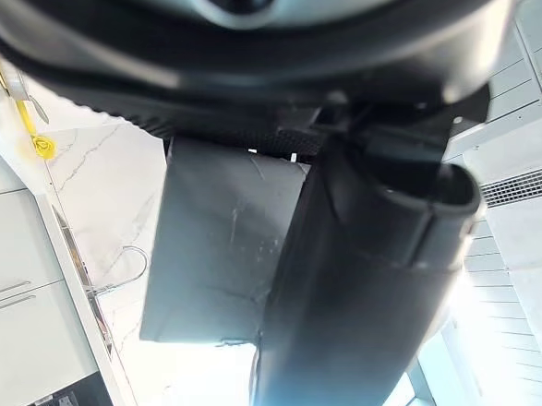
Prompt: farther from camera: the surface at x=310, y=220 than the surface at x=32, y=347? (Y/N)
Response: N

Prompt: distance from camera to the surface at x=31, y=244?
Response: approx. 121.6 centimeters

Prompt: Let me check the distance from the surface at x=283, y=367 to the surface at x=184, y=185.
Response: approx. 5.8 centimeters

